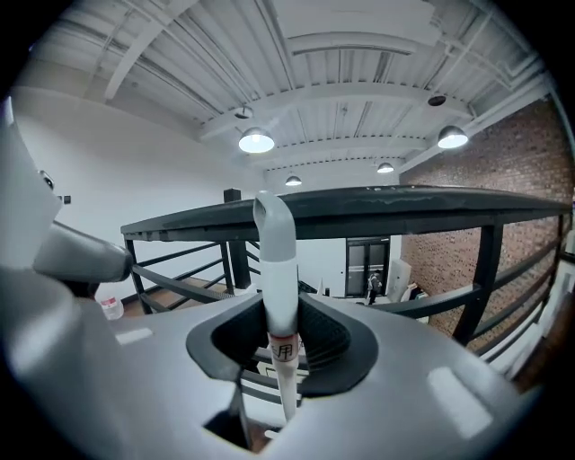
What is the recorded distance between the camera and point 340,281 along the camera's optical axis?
520.9 cm

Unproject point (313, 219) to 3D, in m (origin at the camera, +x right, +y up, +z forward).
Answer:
(0.040, 0.010, 0.196)

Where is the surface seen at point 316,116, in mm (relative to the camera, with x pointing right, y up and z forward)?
(642, 2302, 2330)

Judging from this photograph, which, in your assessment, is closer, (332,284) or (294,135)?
(294,135)

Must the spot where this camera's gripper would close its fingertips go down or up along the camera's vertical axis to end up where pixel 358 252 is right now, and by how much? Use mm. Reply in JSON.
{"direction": "down", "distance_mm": 1022}

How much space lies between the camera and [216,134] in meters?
2.152

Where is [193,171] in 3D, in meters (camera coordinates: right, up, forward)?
(-1.755, 1.059, 2.185)

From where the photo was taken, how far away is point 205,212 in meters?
0.247

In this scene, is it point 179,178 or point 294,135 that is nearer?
point 179,178

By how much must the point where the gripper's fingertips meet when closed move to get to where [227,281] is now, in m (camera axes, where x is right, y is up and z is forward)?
(-0.614, -0.535, 1.221)

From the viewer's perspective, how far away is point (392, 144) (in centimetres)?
283.5

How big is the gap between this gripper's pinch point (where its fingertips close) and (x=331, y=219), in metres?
0.128

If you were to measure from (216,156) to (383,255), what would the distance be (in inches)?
261.18

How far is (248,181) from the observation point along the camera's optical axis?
4.113m

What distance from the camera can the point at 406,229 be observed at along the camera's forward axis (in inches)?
6.28

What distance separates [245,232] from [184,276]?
1.045 metres

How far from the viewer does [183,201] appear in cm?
202.7

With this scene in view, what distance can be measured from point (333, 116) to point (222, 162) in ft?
8.960

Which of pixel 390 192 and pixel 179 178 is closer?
pixel 390 192

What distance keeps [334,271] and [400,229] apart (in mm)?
5689

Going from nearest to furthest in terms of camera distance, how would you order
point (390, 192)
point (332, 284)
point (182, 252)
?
point (390, 192)
point (182, 252)
point (332, 284)

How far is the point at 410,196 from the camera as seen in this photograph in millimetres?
145

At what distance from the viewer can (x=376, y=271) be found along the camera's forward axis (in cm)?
495.2

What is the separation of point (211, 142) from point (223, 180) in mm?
917

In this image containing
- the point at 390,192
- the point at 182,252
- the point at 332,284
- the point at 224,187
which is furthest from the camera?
the point at 332,284

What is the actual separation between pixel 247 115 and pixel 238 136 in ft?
4.977

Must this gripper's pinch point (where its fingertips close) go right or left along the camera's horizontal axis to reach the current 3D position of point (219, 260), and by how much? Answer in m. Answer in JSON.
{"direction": "left", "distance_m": 0.665}
